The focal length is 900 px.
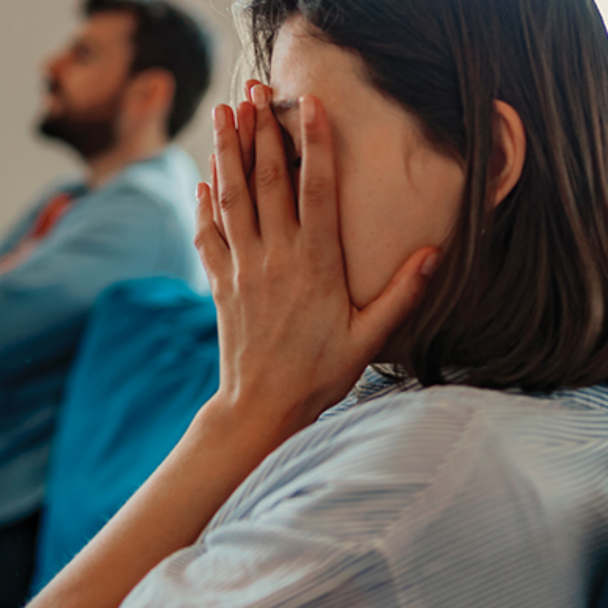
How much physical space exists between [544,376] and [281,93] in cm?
27

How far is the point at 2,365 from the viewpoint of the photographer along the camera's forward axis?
164 centimetres

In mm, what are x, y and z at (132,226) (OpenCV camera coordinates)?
(-328, -148, 1714)

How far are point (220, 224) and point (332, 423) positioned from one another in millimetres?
235

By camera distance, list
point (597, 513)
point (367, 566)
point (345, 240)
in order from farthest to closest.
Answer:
point (345, 240) → point (597, 513) → point (367, 566)

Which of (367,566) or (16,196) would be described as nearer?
(367,566)

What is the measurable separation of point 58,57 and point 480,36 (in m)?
1.97

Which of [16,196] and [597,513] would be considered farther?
[16,196]

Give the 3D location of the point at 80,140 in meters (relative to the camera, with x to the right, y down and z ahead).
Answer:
(-0.54, -0.39, 2.14)

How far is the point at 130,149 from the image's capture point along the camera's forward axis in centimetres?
204

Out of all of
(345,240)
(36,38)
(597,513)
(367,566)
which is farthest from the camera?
(36,38)

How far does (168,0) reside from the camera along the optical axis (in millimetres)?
2173

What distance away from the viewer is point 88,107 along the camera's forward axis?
83.7 inches

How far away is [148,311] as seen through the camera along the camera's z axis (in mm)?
1426

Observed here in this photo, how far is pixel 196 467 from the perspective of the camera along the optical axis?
0.61 meters

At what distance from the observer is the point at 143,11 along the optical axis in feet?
6.93

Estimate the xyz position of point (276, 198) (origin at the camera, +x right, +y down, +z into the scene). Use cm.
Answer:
(-2, -8, 65)

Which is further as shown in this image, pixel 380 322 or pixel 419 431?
pixel 380 322

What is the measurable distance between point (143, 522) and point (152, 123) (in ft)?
5.20

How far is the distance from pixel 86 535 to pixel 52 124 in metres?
1.37

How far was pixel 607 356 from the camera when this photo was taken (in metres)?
0.57

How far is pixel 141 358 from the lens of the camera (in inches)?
53.4

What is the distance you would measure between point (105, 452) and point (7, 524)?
32 cm
